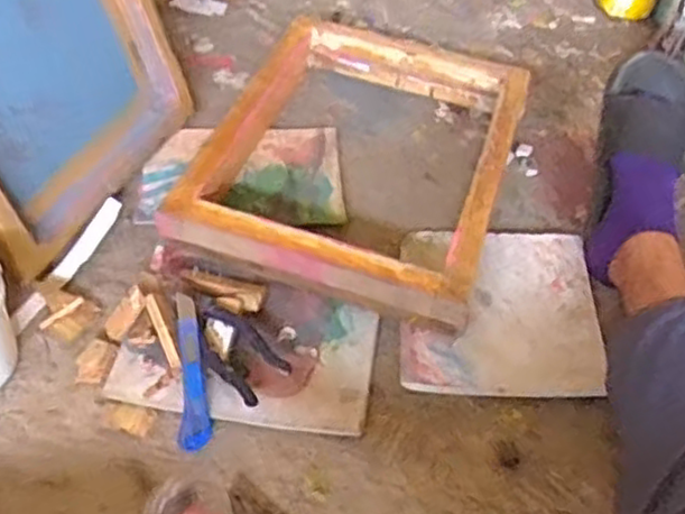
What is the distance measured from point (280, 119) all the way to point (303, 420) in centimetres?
47.7

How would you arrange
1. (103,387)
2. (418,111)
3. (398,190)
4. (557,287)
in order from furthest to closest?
1. (418,111)
2. (398,190)
3. (557,287)
4. (103,387)

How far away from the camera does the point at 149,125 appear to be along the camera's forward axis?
100.2cm

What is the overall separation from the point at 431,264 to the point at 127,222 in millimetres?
369

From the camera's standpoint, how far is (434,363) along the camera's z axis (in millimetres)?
856

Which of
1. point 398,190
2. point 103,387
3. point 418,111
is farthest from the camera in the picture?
point 418,111

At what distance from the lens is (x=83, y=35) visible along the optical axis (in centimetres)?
92.9

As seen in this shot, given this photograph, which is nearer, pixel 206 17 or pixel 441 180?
pixel 441 180

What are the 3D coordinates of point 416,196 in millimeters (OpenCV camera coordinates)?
(96, -78, 1021)

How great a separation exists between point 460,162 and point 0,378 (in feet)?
2.082

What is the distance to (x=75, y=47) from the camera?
0.925 meters

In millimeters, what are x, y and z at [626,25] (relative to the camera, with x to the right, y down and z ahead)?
(465, -380, 1284)

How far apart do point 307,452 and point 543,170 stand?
1.725 feet

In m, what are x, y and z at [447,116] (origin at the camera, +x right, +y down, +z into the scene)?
(0.152, -0.204, 1.133)

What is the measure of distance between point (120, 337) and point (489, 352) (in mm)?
403

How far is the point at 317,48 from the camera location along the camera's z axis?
1139 mm

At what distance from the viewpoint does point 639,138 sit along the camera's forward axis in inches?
37.23

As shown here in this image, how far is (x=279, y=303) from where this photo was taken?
2.989 ft

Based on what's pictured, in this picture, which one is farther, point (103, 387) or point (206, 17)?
point (206, 17)

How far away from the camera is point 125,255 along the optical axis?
0.920 m

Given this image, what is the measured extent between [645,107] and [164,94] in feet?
1.957

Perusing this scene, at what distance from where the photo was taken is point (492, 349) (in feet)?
2.868

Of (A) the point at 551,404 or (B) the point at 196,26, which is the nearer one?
(A) the point at 551,404
